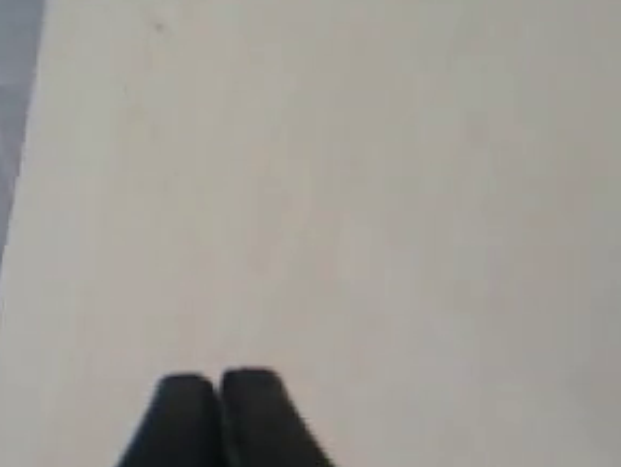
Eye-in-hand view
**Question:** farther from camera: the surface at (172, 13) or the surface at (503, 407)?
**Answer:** The surface at (172, 13) is further away.

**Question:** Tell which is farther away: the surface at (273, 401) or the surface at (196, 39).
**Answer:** It would be the surface at (196, 39).

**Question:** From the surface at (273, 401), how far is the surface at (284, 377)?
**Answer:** Close to 33.9 cm.

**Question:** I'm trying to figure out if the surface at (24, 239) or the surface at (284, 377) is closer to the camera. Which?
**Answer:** That would be the surface at (284, 377).

